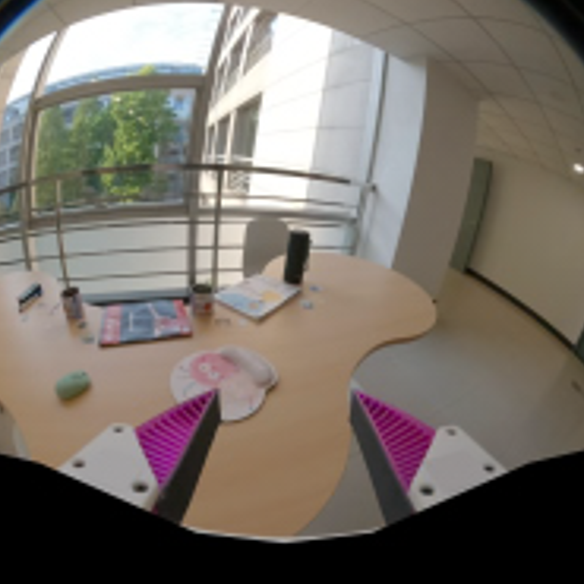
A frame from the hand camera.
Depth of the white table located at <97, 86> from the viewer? There isn't a white table in this view.
